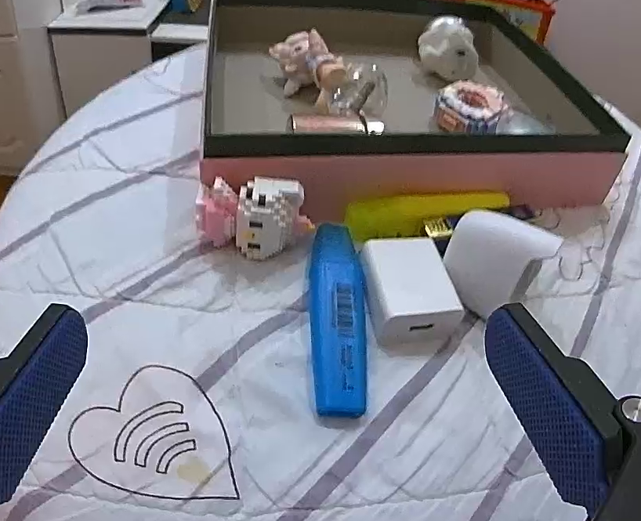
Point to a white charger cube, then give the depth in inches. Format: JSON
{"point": [409, 300], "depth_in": 9}

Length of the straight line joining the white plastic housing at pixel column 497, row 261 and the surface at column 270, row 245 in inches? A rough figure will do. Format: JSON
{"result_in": 4}

